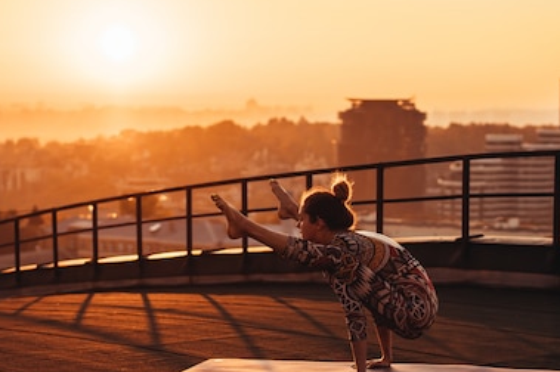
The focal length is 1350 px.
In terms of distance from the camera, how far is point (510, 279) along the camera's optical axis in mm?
12600

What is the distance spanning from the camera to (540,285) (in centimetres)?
1232

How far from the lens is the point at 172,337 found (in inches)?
396

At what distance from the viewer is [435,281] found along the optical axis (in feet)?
43.2

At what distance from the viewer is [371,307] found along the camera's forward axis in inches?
310

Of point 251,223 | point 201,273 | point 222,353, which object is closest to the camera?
point 251,223

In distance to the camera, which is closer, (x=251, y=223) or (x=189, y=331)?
(x=251, y=223)

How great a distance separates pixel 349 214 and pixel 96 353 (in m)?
2.54

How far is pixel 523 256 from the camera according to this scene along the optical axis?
12.6 meters

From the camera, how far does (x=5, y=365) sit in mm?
8865

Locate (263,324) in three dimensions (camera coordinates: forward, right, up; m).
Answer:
(10.63, -0.13, -1.09)

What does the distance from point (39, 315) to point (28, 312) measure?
1.74ft

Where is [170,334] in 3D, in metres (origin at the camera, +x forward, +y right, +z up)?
(10.24, -0.83, -1.12)

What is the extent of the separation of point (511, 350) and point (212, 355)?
78.7 inches

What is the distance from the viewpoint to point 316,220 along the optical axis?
763 cm

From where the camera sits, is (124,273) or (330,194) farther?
(124,273)

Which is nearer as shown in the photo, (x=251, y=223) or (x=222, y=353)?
(x=251, y=223)

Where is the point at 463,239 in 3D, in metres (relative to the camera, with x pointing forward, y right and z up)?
(13.12, 1.78, -0.52)

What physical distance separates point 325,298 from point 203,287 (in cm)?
361

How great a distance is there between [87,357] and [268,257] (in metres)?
6.21

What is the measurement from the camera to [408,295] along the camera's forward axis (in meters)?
7.88

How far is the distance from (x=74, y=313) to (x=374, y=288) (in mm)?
5243

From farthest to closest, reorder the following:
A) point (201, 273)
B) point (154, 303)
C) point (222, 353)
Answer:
point (201, 273) > point (154, 303) > point (222, 353)
